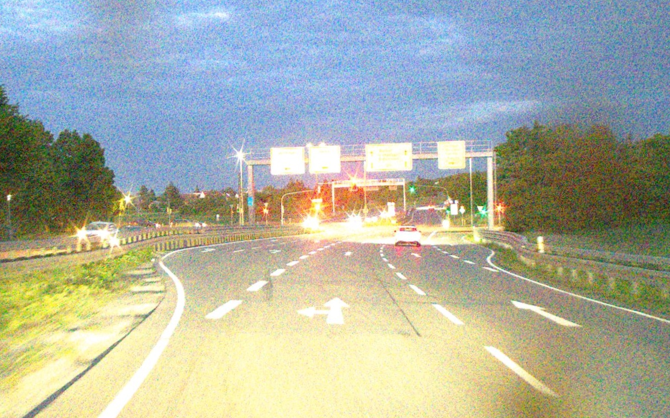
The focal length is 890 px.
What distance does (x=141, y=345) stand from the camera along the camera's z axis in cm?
1082

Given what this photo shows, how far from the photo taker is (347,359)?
395 inches

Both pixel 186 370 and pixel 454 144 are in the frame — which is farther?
pixel 454 144

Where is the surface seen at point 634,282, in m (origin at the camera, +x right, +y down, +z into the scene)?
(7.46, 1.75, 22.34)

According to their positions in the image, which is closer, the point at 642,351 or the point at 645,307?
the point at 642,351

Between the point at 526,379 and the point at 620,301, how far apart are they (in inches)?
443

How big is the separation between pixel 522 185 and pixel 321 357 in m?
70.6

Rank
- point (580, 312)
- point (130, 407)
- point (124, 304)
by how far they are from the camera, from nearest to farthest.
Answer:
point (130, 407)
point (580, 312)
point (124, 304)

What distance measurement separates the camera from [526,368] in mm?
9506

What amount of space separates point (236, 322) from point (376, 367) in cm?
456

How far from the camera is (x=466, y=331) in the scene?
12.8 meters

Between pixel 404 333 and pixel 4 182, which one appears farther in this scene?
pixel 4 182

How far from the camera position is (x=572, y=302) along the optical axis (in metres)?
18.3

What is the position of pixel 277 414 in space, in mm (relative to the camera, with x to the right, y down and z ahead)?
(-461, 1562, 7026)

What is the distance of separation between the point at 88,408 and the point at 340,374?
109 inches

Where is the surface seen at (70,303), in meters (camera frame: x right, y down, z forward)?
(-4.60, 1.58, 15.25)

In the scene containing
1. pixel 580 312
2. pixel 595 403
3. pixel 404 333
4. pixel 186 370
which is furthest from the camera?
pixel 580 312

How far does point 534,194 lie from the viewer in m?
78.7

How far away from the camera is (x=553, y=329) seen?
1315 cm

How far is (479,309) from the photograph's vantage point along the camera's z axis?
634 inches

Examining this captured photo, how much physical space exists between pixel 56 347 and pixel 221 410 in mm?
4536

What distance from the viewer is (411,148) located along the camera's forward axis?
78927mm

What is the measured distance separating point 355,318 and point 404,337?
230 cm
